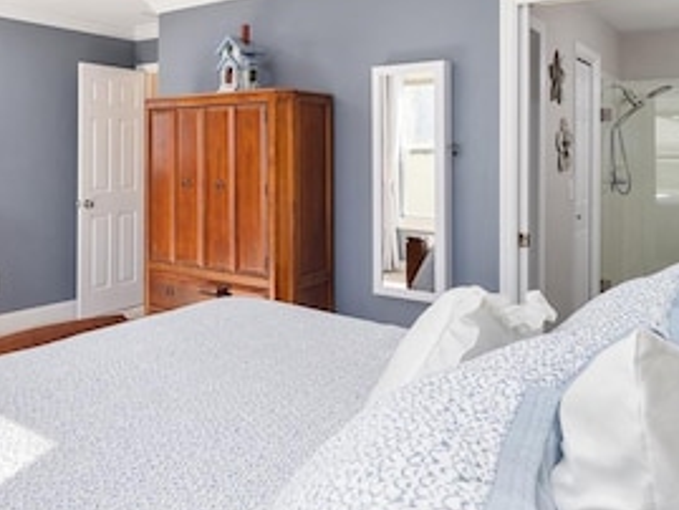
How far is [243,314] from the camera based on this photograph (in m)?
2.48

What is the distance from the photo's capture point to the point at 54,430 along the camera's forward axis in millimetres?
1359

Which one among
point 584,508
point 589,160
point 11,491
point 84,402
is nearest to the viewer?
point 584,508

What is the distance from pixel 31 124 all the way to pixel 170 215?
158cm

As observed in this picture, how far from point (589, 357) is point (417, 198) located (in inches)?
122

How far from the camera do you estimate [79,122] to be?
5.34 metres

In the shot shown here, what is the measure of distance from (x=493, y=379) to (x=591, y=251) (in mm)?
5027

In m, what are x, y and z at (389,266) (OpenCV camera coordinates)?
(0.24, 0.06, 4.28)

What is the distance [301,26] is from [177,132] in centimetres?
96

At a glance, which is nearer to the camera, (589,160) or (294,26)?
(294,26)

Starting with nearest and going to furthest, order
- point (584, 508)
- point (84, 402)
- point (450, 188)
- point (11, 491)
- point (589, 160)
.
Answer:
point (584, 508) → point (11, 491) → point (84, 402) → point (450, 188) → point (589, 160)

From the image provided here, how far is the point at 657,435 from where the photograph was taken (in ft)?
2.12

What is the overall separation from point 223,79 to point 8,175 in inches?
71.2

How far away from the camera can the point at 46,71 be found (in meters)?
5.19

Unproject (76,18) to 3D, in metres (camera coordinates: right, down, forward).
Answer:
(-1.98, -1.80, 5.33)

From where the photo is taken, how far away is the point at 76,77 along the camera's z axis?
5.42 metres

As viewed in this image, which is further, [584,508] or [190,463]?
[190,463]

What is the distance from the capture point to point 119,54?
231 inches

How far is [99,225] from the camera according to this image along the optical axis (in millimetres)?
5557

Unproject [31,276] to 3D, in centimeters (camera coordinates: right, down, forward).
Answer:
(-228, 16, 521)

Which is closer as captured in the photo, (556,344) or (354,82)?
(556,344)

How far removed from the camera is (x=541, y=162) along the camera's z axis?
14.1ft

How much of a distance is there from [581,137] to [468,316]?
4.21m
